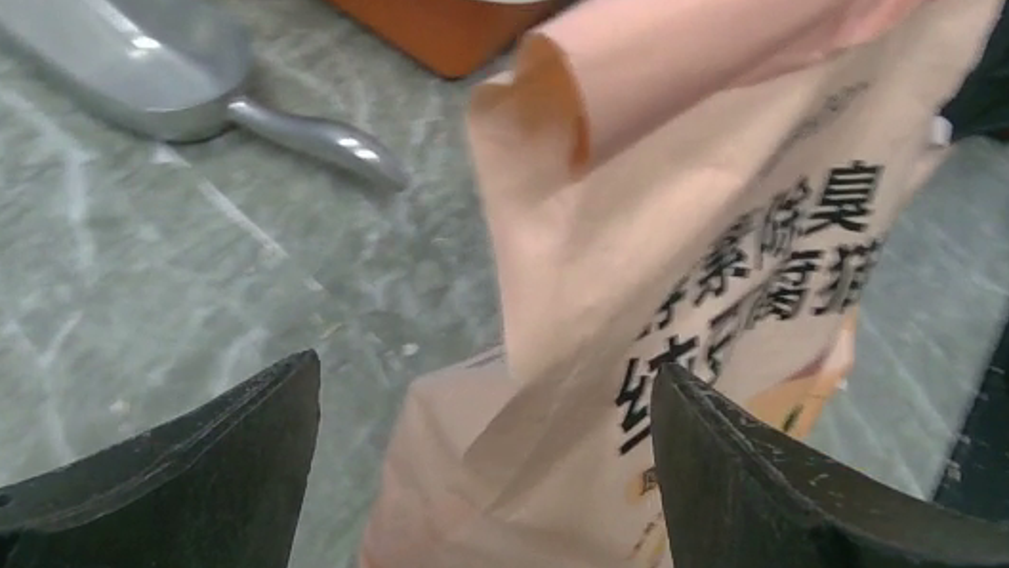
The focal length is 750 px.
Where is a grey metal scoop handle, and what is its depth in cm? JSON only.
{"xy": [332, 142], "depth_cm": 35.5}
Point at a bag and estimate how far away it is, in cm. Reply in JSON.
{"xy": [700, 149], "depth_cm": 12.0}
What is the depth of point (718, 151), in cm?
12.1
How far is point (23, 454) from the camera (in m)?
0.294
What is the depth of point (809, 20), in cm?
11.3
